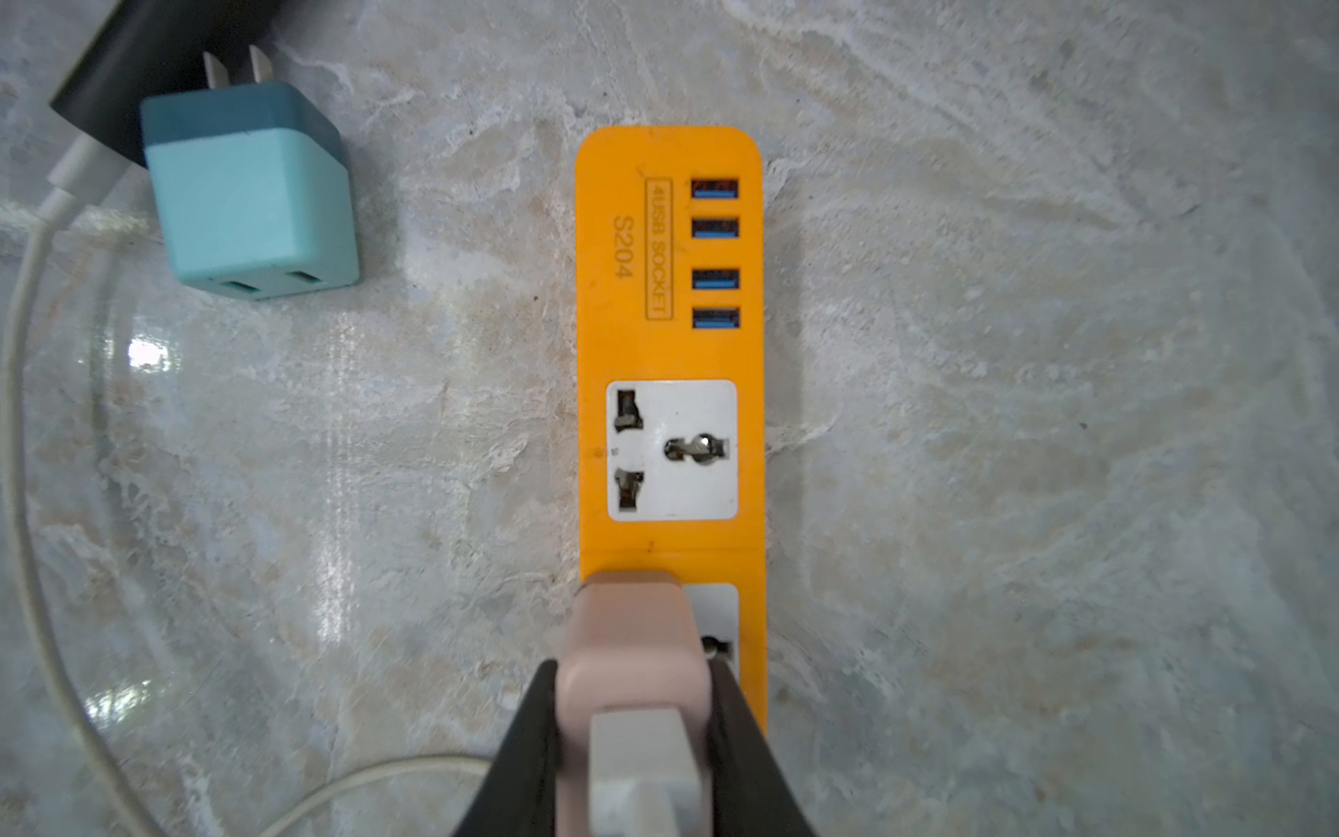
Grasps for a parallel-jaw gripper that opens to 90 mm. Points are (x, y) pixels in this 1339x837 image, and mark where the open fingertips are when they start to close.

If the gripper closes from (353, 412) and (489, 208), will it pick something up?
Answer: No

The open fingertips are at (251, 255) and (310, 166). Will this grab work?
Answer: No

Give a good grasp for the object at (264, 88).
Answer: [[215, 316], [347, 106]]

